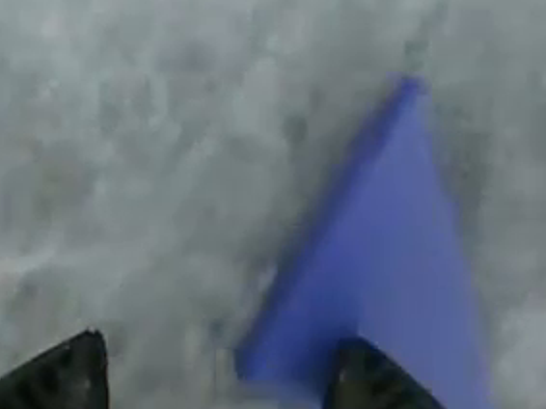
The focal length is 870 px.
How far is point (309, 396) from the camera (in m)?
0.143
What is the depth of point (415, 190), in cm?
13.8
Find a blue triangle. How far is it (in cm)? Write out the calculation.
Location: (386, 255)
Edges: (258, 316), (470, 274)
Size in pixels = sqrt((470 - 258)^2 + (316 - 274)^2) = 216 px
Physical size: about 3.5 cm
Depth = focal length * physical size / size in pixels = 870 * 3.5 / 216 = 14.1 cm
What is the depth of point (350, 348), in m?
0.129
